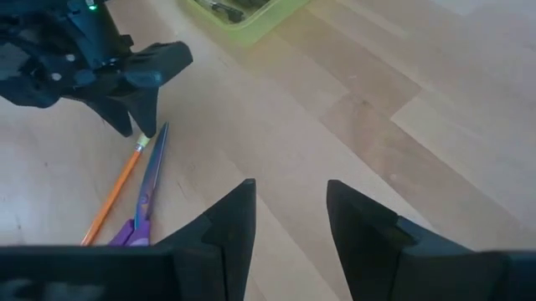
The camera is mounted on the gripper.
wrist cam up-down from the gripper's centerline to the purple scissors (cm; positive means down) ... 11.2
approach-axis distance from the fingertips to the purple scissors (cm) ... 11.7
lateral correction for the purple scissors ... left
